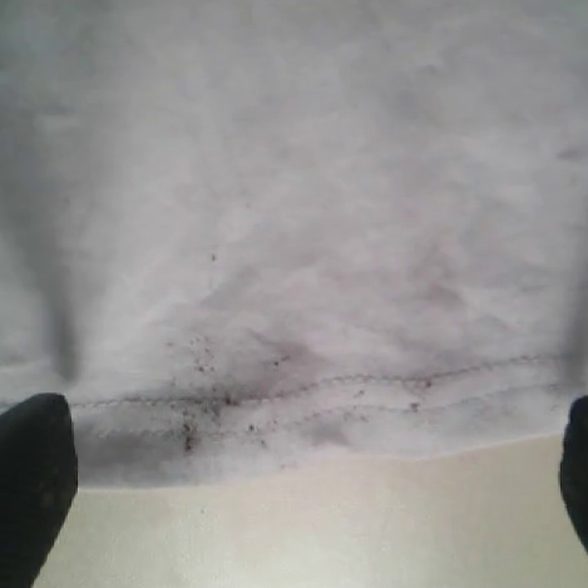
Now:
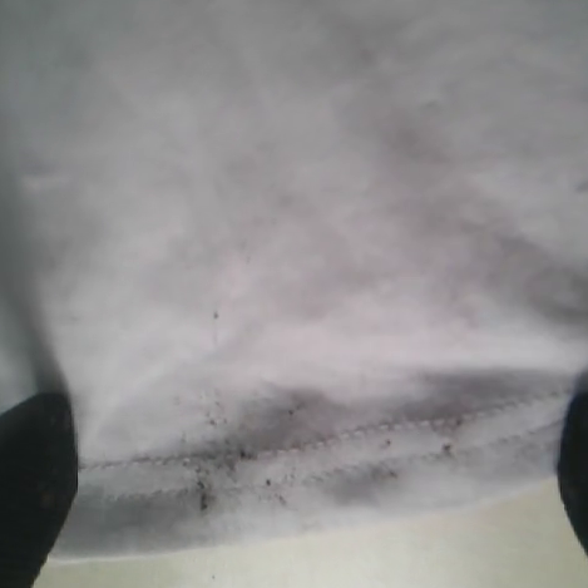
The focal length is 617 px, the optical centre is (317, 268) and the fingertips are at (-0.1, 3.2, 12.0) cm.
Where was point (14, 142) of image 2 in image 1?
[32, 81]
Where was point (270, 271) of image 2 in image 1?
[267, 220]
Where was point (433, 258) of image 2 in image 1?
[419, 215]
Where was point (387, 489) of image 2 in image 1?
[357, 431]
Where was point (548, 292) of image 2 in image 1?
[524, 255]
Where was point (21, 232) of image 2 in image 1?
[35, 170]
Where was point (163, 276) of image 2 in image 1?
[166, 219]
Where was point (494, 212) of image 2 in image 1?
[479, 174]
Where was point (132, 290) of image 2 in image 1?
[136, 232]
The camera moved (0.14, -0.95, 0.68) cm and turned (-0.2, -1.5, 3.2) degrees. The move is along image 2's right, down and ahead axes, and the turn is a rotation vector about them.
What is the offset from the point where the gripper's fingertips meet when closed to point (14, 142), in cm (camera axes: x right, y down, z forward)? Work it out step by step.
Same point in image 1: (32, 81)
Lens distortion: small
Without the rotation = (32, 81) rotated by (0.2, 1.5, -3.2) degrees = (41, 96)
Parallax in y = 96 - 142 = -46 px
Pixels from centre = 96 - 268 = -172 px
Depth = (focal length * move down - pixels from centre * move ahead) / parallax = (617 * (-0.95) - (-172) * 0.68) / (-46) = (-586.15 - (-116.96)) / (-46) = -469.19 / (-46) = 10.2 cm
Right of the camera = (x - centre x) * depth / focal length = (14 - 317) * 10.2 / 617 = -5.0 cm
Down from the camera = (y - centre y) * depth / focal length = (142 - 268) * 10.2 / 617 = -2.1 cm
Offset = (right, down, depth) - fingertips = (-5.0, -2.1, 10.2) - (-0.1, 3.2, 12.0) = (-4.9, -5.3, -1.8) cm
Would the fingertips close on that exact spot? no
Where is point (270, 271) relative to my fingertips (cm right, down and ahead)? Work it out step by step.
Same point in image 1: (267, 220)
Lens distortion: small
Without the rotation = (267, 220) rotated by (0.2, 1.5, -3.2) degrees = (281, 220)
Parallax in y = 220 - 271 = -51 px
Pixels from centre = 220 - 268 = -48 px
Depth = (focal length * move down - pixels from centre * move ahead) / parallax = (617 * (-0.95) - (-48) * 0.68) / (-51) = (-586.15 - (-32.64)) / (-51) = -553.51 / (-51) = 10.9 cm
Right of the camera = (x - centre x) * depth / focal length = (270 - 317) * 10.9 / 617 = -0.8 cm
Down from the camera = (y - centre y) * depth / focal length = (271 - 268) * 10.9 / 617 = 0.1 cm
Offset = (right, down, depth) - fingertips = (-0.8, 0.1, 10.9) - (-0.1, 3.2, 12.0) = (-0.7, -3.1, -1.1) cm
Would the fingertips close on that exact spot? no
